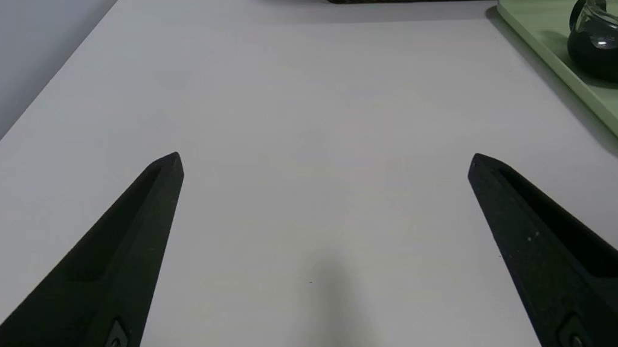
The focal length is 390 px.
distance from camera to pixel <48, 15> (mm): 367
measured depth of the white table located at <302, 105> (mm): 305
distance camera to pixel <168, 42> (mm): 389
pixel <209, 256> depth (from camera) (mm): 209
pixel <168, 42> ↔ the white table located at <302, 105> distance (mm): 180
